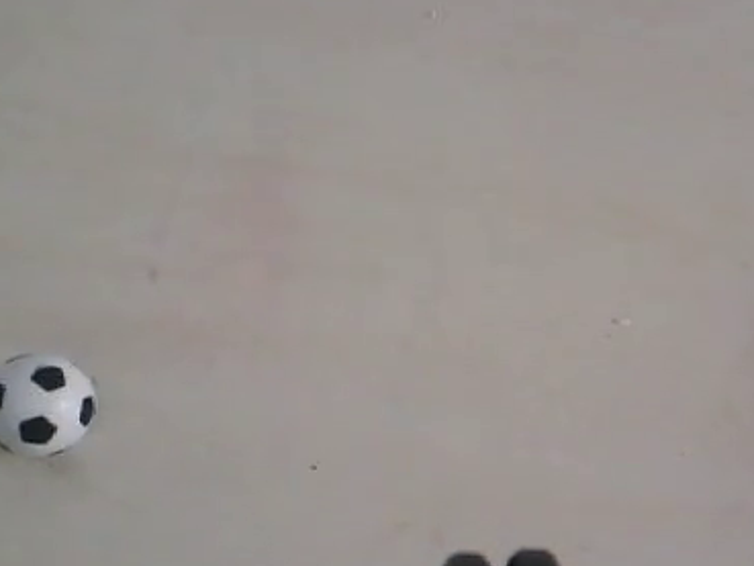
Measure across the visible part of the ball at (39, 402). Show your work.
Actual size: about 3.4 cm
Edges: (39, 354), (39, 456)
Size in the image = 456 - 354 = 102 px
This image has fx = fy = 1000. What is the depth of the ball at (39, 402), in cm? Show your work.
Distance = focal length * actual size / size in the image = 1000 * 3.4 / 102 = 33.3 cm
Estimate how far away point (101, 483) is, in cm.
35.1
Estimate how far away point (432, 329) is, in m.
0.395
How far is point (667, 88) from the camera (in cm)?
47.3
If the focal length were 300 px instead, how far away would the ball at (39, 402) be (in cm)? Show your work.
Distance = focal length * actual size / size in the image = 300 * 3.4 / 102 = 10.0 cm
